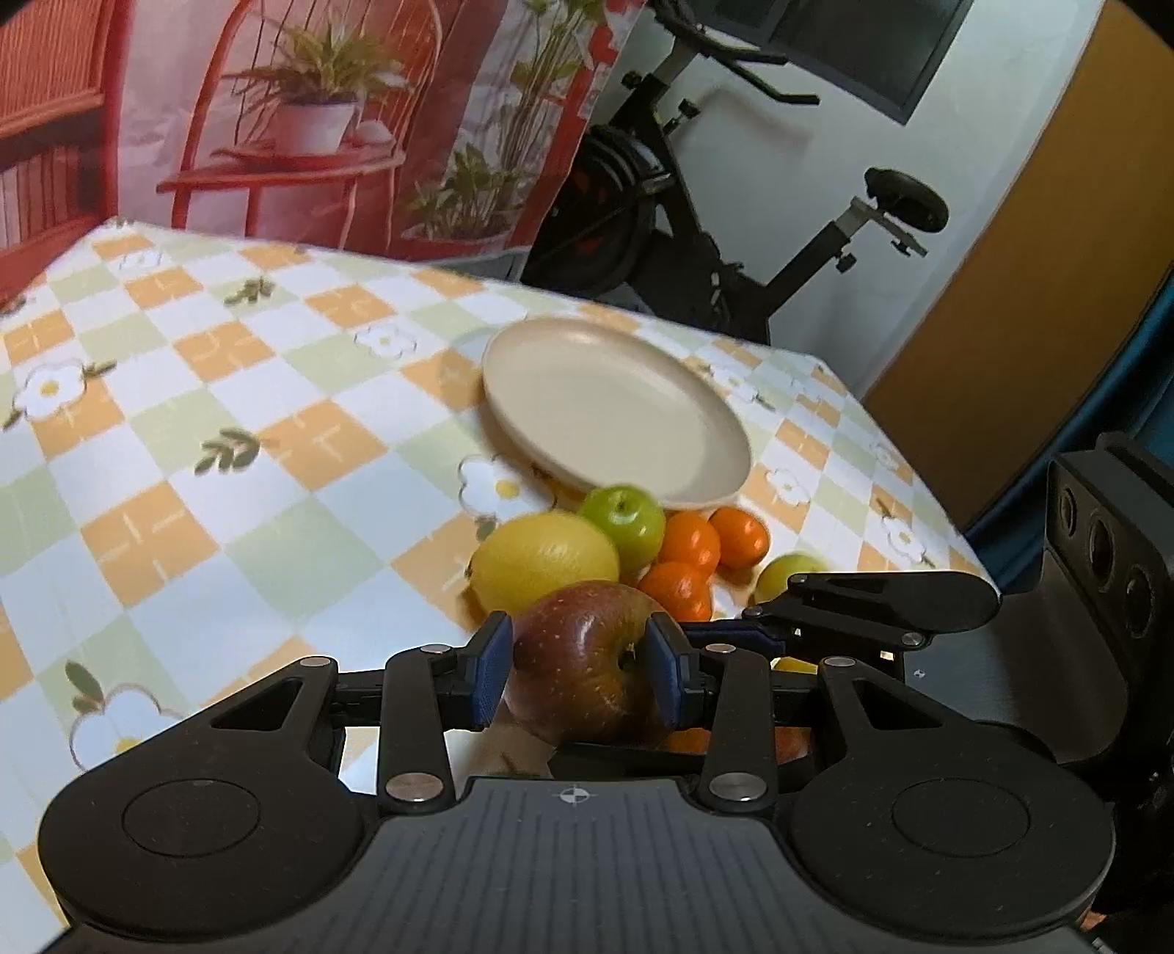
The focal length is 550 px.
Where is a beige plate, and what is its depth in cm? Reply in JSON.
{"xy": [601, 409], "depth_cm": 38.2}
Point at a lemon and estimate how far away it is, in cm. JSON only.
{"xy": [536, 555], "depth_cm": 21.5}
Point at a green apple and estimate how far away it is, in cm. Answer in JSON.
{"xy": [625, 511], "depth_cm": 26.1}
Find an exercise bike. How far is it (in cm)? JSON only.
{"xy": [601, 240], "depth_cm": 132.4}
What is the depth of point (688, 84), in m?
1.233
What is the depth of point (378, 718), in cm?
9.1
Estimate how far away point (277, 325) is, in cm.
32.6
